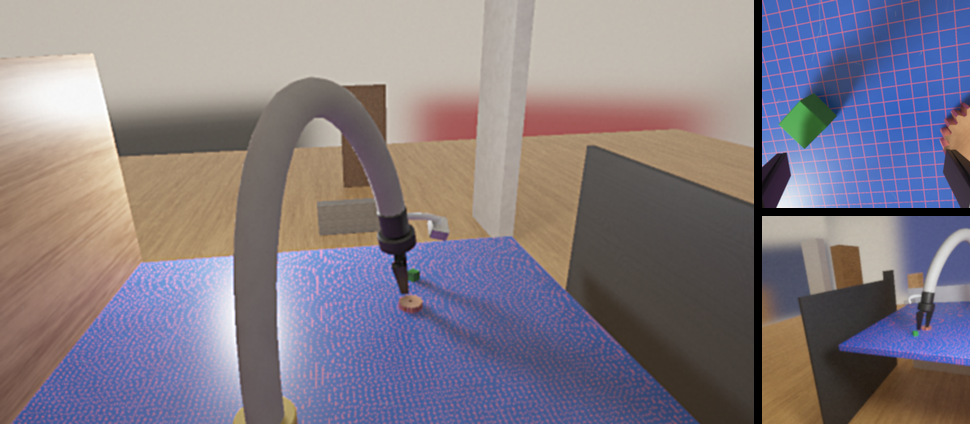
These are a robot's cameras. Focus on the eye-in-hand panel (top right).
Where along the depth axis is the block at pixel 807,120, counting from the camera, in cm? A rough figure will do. 13
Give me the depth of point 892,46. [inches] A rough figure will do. 5
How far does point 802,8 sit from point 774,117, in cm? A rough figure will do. 8
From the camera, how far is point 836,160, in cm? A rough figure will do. 16
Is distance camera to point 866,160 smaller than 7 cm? No
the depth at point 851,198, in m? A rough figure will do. 0.17
